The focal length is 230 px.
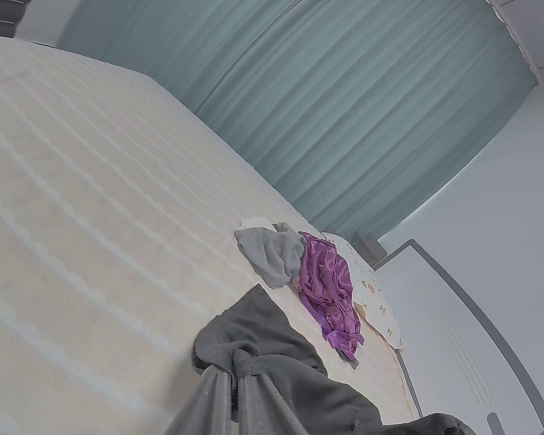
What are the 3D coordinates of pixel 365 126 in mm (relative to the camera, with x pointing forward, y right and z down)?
(1592, 666, -645)

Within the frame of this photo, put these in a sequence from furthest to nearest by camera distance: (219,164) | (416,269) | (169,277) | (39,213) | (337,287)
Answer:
(416,269) → (219,164) → (337,287) → (169,277) → (39,213)

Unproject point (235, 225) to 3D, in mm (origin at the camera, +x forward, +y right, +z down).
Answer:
(597, -93, 19)

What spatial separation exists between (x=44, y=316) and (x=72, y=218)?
140mm

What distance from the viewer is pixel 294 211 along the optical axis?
140.7 centimetres

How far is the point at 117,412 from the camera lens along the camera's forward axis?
13.1 cm

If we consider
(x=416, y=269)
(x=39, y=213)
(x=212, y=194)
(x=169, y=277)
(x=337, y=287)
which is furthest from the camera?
(x=416, y=269)

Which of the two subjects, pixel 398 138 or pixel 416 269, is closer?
pixel 416 269

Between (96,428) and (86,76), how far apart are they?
0.906 metres

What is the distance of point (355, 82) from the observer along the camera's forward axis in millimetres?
1494

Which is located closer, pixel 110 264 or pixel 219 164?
pixel 110 264

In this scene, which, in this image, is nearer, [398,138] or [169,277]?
[169,277]

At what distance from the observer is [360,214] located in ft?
5.938

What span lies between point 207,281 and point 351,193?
5.217 feet

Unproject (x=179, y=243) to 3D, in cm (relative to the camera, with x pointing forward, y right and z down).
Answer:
(37.1, -15.6, 4.3)

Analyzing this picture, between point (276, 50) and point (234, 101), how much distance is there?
0.459m

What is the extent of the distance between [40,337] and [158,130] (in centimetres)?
69.0

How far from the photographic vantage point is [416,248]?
1427 mm

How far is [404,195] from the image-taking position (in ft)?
5.716

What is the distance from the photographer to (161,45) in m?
1.426

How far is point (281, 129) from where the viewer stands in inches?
63.97

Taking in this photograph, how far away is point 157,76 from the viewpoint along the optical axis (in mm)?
1507

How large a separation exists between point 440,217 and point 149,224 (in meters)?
1.792
